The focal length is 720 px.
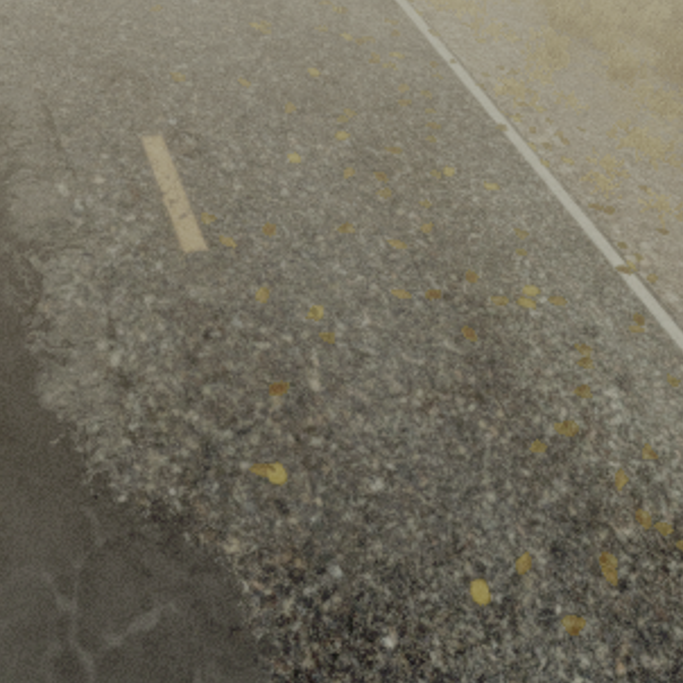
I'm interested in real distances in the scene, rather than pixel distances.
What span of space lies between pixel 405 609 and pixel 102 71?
5785mm

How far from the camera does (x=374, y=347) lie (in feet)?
17.7

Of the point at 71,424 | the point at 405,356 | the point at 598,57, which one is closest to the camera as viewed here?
the point at 71,424

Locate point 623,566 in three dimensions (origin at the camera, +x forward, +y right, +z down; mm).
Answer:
(4399, 1816, 1447)

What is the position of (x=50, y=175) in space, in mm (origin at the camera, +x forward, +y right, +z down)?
(6304, -2243, -1331)

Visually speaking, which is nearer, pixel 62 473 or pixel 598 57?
pixel 62 473

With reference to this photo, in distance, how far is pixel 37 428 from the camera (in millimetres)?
4780

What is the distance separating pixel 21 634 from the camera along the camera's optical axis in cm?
400

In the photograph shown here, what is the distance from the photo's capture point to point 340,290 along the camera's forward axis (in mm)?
5755

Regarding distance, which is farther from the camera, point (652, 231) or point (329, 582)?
point (652, 231)

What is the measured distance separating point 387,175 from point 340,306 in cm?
182

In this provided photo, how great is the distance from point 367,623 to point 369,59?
20.6 feet

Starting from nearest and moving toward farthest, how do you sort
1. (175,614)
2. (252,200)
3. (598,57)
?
1. (175,614)
2. (252,200)
3. (598,57)

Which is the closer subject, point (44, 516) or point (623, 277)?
point (44, 516)

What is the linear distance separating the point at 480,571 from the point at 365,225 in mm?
3180

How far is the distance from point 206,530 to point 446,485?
4.87ft

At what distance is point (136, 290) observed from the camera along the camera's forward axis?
18.3 ft

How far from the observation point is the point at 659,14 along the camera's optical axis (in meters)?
10.3

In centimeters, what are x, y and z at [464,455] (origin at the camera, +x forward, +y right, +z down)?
(485, 86, 78)

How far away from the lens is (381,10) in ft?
30.0

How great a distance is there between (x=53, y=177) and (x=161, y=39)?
241 centimetres

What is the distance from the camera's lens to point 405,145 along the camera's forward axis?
7207 millimetres

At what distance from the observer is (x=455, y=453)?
15.9 ft
